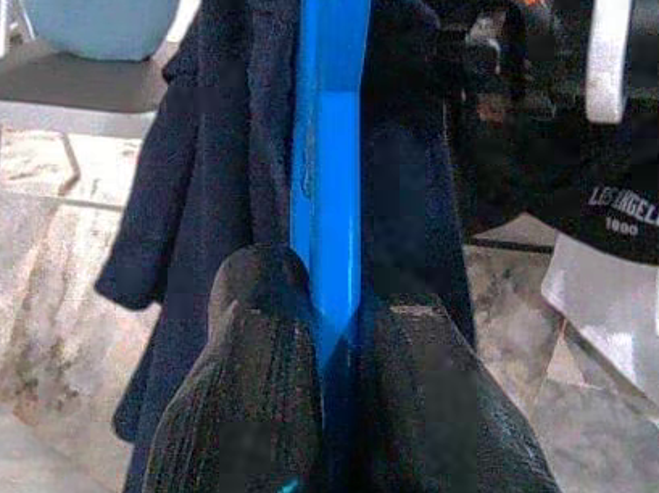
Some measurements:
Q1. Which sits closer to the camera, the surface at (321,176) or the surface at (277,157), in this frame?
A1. the surface at (321,176)

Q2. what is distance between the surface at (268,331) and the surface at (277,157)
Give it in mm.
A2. 57 mm

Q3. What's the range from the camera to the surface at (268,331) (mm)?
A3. 72 mm

